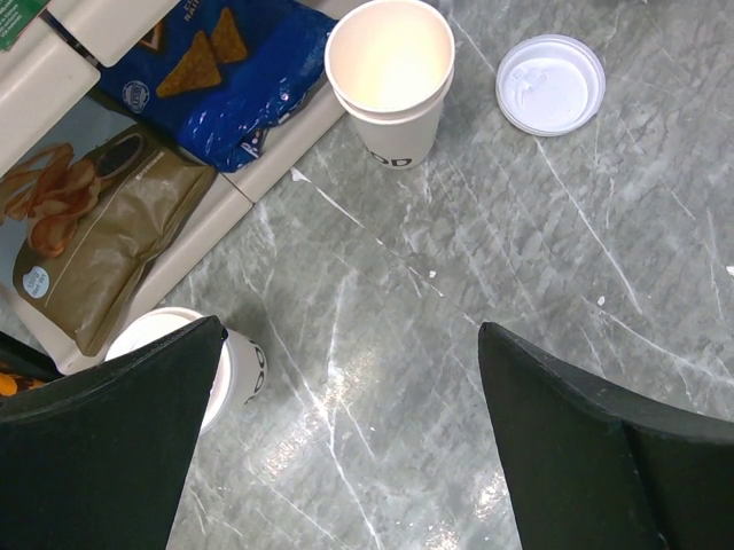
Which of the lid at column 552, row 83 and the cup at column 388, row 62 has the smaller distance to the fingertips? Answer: cup
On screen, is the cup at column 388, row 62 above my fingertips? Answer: yes
